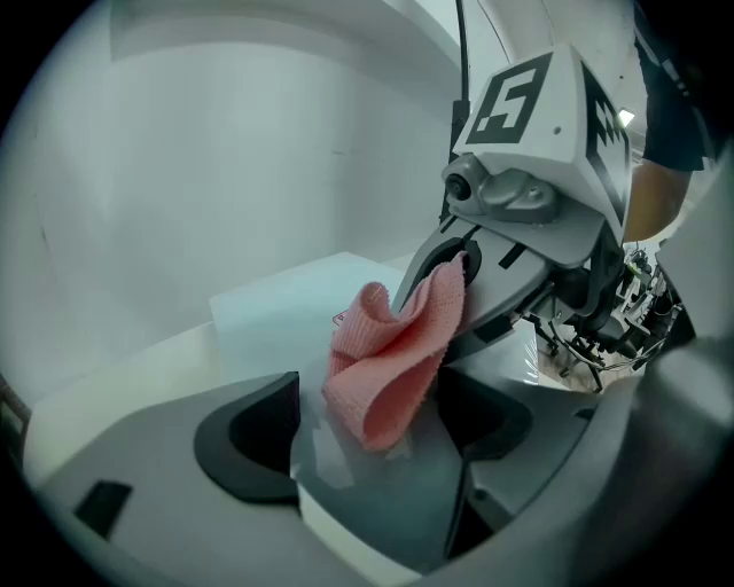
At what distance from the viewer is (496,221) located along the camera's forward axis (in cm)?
9.0

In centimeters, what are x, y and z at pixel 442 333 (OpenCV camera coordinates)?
(3.4, 1.9, 7.6)

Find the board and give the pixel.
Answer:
(275,317)

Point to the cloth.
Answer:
(384, 355)

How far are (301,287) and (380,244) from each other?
50.4cm

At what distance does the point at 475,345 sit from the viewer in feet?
0.308

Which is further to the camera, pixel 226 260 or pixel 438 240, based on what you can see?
pixel 226 260

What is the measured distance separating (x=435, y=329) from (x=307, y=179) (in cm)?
48.6

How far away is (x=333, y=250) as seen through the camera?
547 millimetres

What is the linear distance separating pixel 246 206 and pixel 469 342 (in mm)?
477

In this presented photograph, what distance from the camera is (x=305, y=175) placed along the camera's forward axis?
0.390m

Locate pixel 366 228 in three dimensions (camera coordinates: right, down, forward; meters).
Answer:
(-0.008, -0.224, 0.597)

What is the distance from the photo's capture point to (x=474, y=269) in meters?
0.095

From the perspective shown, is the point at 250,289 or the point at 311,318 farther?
the point at 250,289

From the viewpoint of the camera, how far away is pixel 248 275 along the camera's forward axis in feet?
1.311

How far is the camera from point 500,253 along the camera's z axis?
8.3 cm

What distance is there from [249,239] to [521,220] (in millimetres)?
485

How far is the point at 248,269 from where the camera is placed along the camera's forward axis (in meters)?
0.395

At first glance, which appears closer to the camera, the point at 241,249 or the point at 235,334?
the point at 235,334
